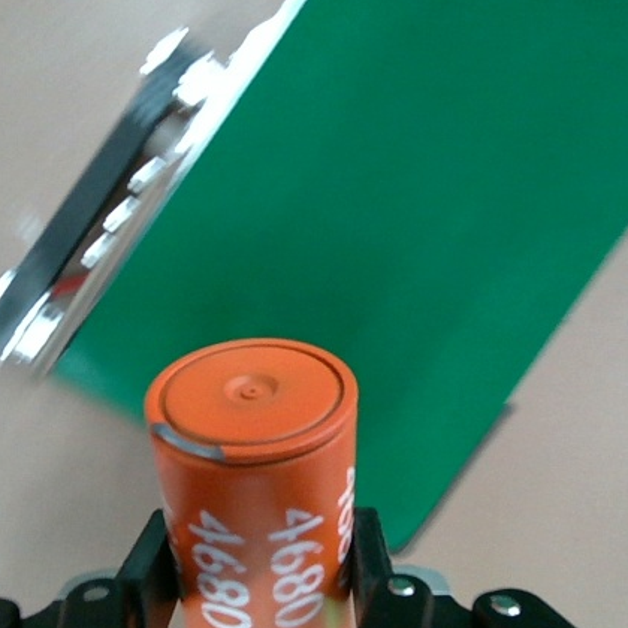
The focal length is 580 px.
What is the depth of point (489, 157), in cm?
20.2
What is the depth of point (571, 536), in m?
0.35
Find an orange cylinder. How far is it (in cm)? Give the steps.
Position in the image: (253, 417)
Edge pixels: (163, 506), (352, 506)
Size in the image = 352 − 163 = 189 px
Physical size ≈ 4.0 cm
Distance from the camera = focal length × physical size / size in the image = 580 × 4.0 / 189 = 12.3 cm
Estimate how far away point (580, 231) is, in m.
0.21
